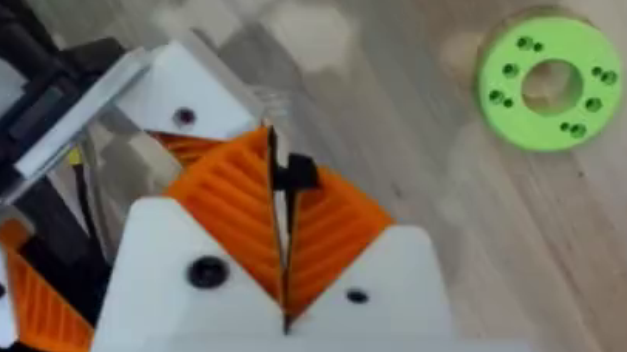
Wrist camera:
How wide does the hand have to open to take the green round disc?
Around 8.8 centimeters
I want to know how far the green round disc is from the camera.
Around 35.7 centimeters
